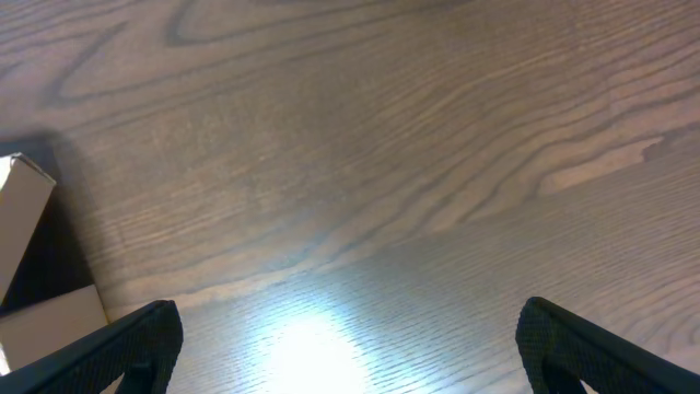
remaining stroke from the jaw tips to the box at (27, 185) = 22.0 centimetres.
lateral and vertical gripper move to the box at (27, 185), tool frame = Left by 29.2 centimetres, then down by 5.3 centimetres.
